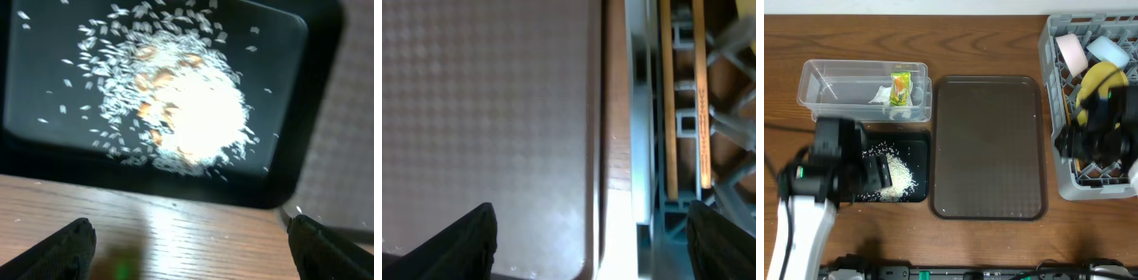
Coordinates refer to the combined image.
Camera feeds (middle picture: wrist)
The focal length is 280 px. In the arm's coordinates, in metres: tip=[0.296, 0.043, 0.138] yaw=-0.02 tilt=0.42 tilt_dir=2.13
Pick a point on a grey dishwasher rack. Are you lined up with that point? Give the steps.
Grey dishwasher rack: pixel (644, 143)
Spot straight below the gripper: (627, 154)
Offset right in the image ≈ 0.018 m
Offset up in the image ≈ 0.022 m
Image right, in the arm's axes = (cos(yaw), sin(yaw)) = (cos(-0.02), sin(-0.02)) = (1.000, -0.020)
Image up, in the arm's axes = (-sin(yaw), cos(yaw)) = (0.020, 1.000)
Move = offset right × image right + offset up × image up = 0.018 × (1.000, -0.020) + 0.022 × (0.020, 1.000) = (0.018, 0.022) m
New position = tip + move = (0.296, 0.043) + (0.018, 0.022) = (0.314, 0.065) m
Length of the move = √(0.018² + 0.022²) = 0.028 m
Lined up (within 0.02 m)? 0.028 ≥ 0.02, so no
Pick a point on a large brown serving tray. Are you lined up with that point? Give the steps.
Large brown serving tray: pixel (460, 99)
Spot straight below the gripper: (627, 154)
Offset right in the image ≈ -0.157 m
Offset up in the image ≈ 0.043 m
Image right, in the arm's axes = (cos(yaw), sin(yaw)) = (cos(-0.02), sin(-0.02)) = (1.000, -0.020)
Image up, in the arm's axes = (-sin(yaw), cos(yaw)) = (0.020, 1.000)
Move = offset right × image right + offset up × image up = -0.157 × (1.000, -0.020) + 0.043 × (0.020, 1.000) = (-0.156, 0.046) m
New position = tip + move = (0.296, 0.043) + (-0.156, 0.046) = (0.140, 0.089) m
Length of the move = √((-0.156)² + 0.046²) = 0.163 m
Lined up (within 0.02 m)? 0.163 ≥ 0.02, so no
